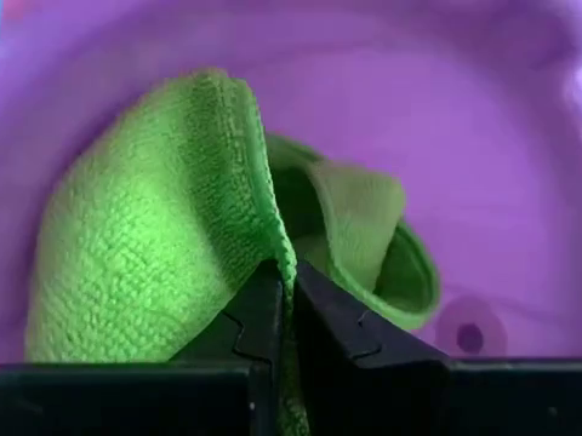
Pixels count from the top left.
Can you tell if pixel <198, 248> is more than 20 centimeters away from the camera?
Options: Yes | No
No
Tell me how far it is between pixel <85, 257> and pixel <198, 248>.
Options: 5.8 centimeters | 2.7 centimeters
2.7 centimeters
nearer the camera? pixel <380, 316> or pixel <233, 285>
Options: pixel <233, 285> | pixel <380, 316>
pixel <380, 316>
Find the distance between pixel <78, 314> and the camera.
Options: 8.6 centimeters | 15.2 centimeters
8.6 centimeters
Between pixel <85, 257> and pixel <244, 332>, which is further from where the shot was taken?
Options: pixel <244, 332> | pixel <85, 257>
pixel <85, 257>
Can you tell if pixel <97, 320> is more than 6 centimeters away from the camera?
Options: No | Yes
Yes
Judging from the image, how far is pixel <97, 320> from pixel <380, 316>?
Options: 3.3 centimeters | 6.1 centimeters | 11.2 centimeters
6.1 centimeters
